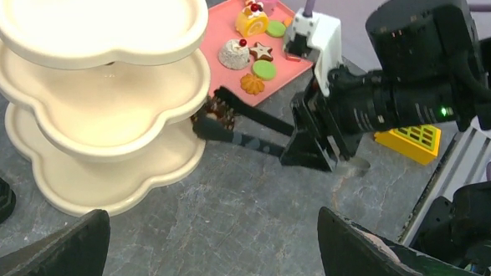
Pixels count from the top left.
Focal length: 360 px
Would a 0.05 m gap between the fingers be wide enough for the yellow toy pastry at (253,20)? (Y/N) N
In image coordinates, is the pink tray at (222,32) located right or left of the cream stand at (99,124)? right
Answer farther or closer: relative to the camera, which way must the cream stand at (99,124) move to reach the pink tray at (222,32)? farther
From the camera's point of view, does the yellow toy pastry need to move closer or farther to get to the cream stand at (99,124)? closer
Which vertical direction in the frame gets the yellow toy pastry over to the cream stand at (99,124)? down
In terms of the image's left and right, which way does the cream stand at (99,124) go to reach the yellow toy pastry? right
